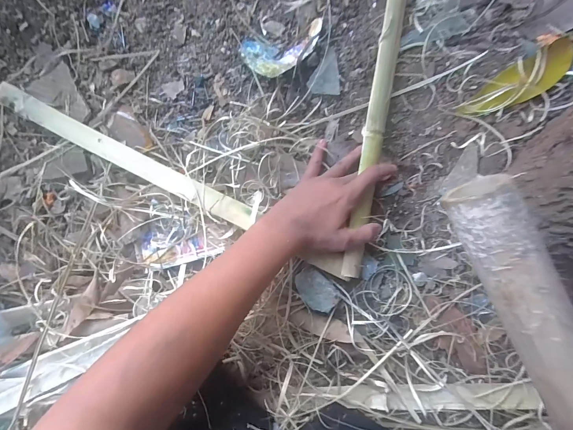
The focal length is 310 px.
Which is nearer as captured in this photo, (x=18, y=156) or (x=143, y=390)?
(x=143, y=390)

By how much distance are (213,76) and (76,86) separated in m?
0.182

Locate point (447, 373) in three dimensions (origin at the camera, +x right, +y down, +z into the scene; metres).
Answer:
(0.193, 0.190, 0.365)

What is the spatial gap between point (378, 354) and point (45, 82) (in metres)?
0.559

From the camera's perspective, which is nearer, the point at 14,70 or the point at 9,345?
the point at 9,345

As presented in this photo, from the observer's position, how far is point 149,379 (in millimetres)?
207

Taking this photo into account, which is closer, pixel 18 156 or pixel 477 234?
pixel 477 234

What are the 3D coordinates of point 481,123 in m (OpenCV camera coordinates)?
(0.243, -0.114, 0.379)

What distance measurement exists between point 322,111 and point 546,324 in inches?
12.82

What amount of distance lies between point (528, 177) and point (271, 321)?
32.2 cm

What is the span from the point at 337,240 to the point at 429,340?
180 mm

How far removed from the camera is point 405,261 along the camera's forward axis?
38.7 centimetres

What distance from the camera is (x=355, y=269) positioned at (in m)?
0.352

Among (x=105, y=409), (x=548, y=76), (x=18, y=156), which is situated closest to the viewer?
(x=105, y=409)

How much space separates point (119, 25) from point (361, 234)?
44.0cm

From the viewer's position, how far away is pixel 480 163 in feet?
1.244

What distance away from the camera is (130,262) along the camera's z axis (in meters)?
0.363

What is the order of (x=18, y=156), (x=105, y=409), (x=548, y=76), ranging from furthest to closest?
(x=18, y=156) → (x=548, y=76) → (x=105, y=409)

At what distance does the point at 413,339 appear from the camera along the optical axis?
1.217ft

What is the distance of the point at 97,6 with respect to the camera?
43.3 cm

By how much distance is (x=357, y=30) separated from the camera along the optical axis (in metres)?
0.420

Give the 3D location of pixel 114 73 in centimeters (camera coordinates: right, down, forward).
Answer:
(-23.4, -19.2, 41.6)

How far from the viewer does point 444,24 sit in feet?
1.320
